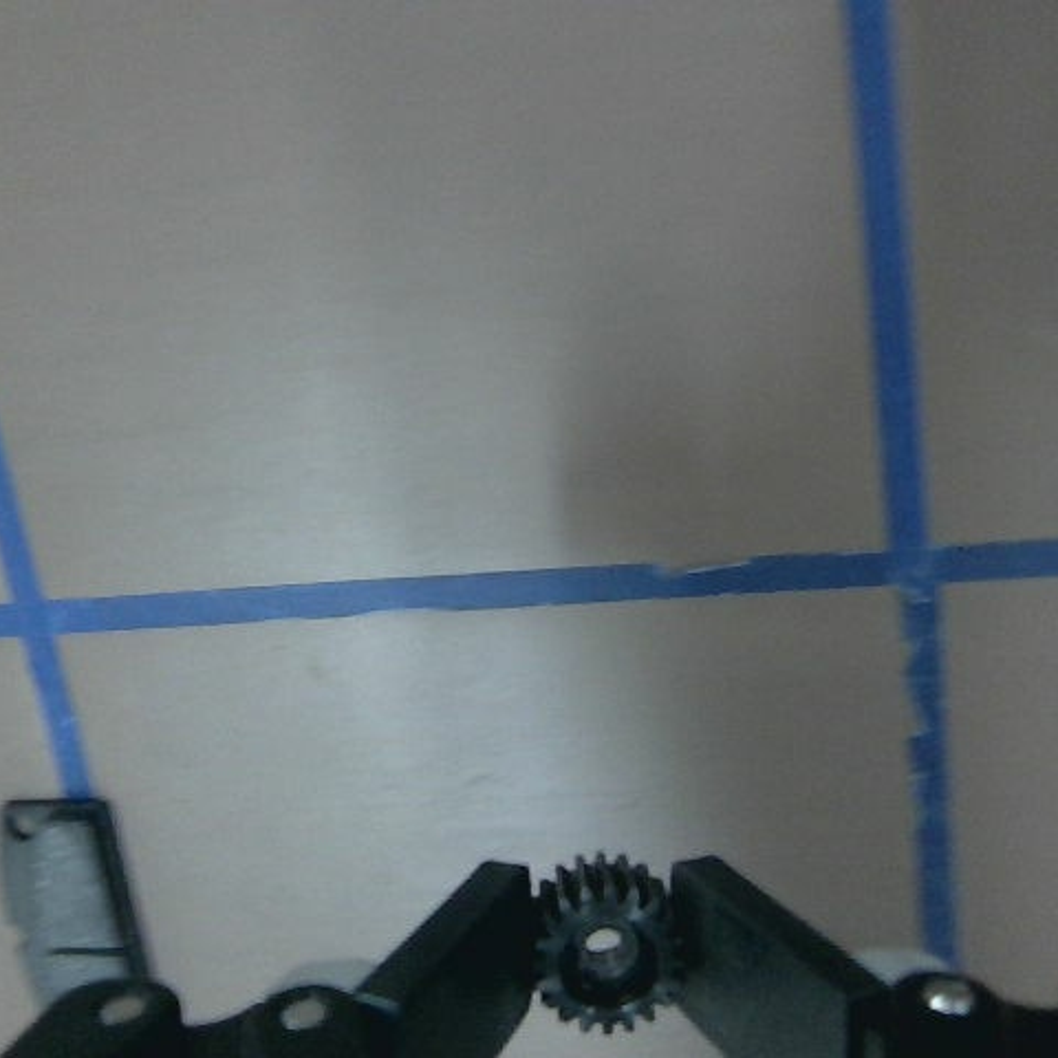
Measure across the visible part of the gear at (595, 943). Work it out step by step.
Actual span ≈ 2.0 cm
Opposite edges: (536, 947), (675, 939)
Apparent span = sqrt((675 - 536)^2 + (947 - 939)^2) = 139 px
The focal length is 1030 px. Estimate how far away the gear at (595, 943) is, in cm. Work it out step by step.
Distance from the camera = focal length * actual span / apparent span = 1030 * 2.0 / 139 = 14.8 cm
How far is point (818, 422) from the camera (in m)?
0.257
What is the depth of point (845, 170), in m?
0.239
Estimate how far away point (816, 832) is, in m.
0.288
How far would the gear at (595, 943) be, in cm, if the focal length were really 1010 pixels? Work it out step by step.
Distance from the camera = focal length * actual span / apparent span = 1010 * 2.0 / 139 = 14.5 cm
